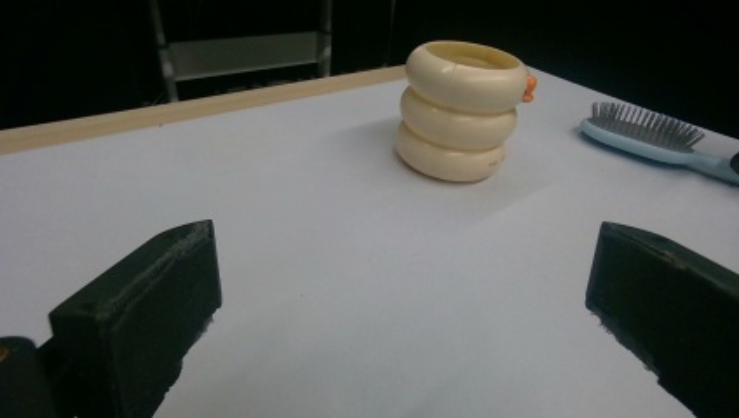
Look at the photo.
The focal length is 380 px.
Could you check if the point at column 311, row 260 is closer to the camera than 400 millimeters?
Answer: yes
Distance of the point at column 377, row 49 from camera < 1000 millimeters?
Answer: no
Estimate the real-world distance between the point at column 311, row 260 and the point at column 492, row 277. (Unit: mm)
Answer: 121
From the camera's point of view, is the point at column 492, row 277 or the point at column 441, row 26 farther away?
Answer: point at column 441, row 26
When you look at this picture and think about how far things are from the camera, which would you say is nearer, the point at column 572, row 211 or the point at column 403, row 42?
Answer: point at column 572, row 211
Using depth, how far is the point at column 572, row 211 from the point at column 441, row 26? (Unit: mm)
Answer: 1327
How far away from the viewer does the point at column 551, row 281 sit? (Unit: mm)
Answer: 256
